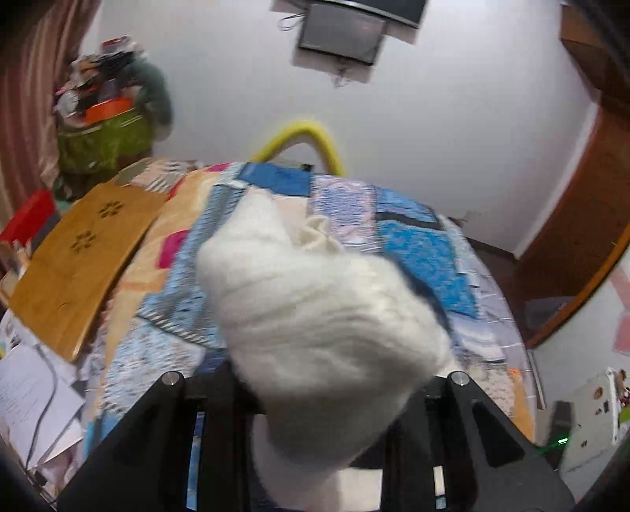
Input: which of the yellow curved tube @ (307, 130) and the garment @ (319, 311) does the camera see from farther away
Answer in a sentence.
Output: The yellow curved tube lies farther out.
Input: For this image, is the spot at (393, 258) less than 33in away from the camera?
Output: Yes
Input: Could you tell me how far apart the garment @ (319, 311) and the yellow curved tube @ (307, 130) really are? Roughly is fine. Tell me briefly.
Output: Close to 53in.
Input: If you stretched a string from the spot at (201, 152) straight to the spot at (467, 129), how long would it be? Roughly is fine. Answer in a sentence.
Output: I get 66in.
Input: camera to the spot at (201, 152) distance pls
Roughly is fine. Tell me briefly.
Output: Looks like 51in.
